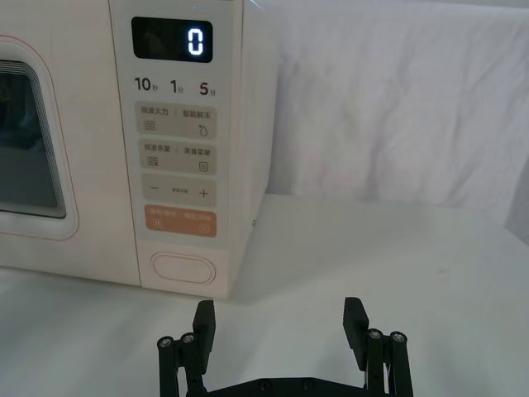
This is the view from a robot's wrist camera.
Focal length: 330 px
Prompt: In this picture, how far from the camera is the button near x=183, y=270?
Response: 27.8 cm

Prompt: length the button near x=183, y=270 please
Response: 5.6 cm

